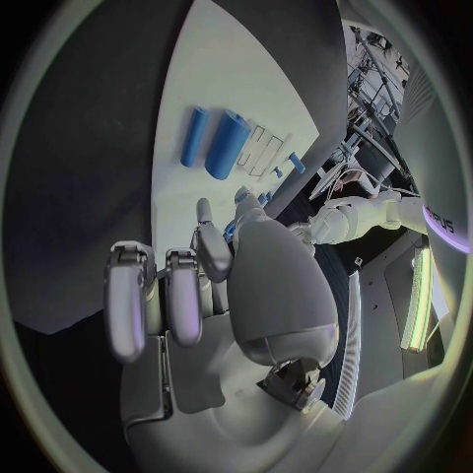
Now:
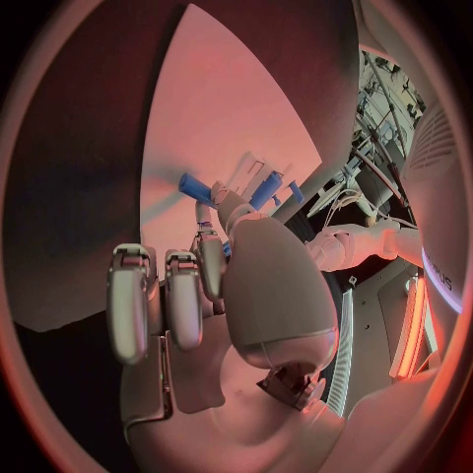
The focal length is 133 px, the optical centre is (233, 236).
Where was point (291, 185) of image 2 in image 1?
[291, 157]
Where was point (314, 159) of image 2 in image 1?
[312, 131]
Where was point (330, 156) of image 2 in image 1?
[327, 128]
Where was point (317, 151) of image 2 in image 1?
[314, 123]
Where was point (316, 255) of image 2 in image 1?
[320, 227]
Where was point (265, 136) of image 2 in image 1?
[265, 105]
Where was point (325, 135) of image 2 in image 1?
[320, 107]
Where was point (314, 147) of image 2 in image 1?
[311, 118]
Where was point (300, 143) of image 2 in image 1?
[296, 113]
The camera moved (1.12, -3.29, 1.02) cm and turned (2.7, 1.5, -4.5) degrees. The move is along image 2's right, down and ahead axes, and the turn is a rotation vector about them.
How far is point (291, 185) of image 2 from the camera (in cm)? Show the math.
Match in image 1: (291, 157)
Lens distortion: too large to triangulate
Depth by eye: about 27.0 cm
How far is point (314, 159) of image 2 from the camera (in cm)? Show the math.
Match in image 1: (312, 131)
Lens distortion: too large to triangulate
Depth by eye: about 25.8 cm
